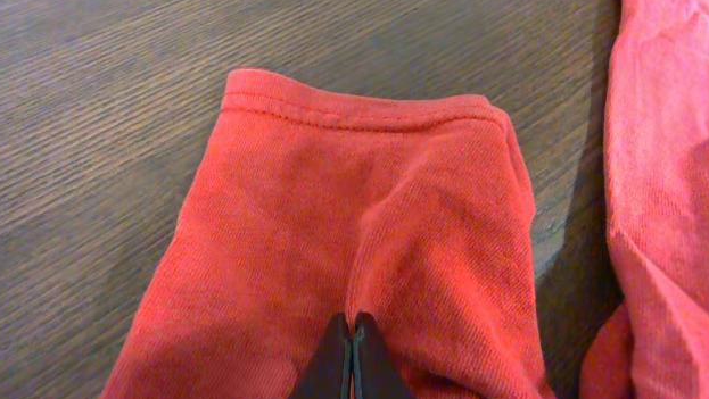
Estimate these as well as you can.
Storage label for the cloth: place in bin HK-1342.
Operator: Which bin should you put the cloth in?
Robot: It should go in bin HK-1342.
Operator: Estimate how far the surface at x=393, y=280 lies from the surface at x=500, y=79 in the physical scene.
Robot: It's about 9.8 centimeters.
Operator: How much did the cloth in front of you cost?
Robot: I can't tell its price from a photo.
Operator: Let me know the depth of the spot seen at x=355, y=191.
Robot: Close to 11.6 centimeters.
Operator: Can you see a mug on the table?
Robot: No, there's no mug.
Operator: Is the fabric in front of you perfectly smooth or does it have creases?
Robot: It has creases in it.
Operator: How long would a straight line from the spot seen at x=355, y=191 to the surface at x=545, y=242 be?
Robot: That's roughly 6.5 centimeters.
